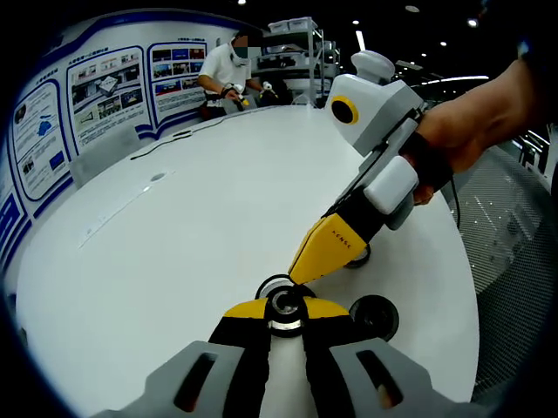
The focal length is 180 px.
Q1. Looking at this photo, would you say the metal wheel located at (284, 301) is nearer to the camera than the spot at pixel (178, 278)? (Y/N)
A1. Y.

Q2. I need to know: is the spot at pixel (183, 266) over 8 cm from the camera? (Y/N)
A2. Y.

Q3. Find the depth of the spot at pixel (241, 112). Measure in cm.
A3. 120.8 cm.

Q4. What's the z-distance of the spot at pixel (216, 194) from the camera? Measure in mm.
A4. 279 mm.

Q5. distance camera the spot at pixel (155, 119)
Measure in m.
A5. 1.597 m.

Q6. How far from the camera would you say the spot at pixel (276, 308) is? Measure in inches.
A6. 4.6 in.

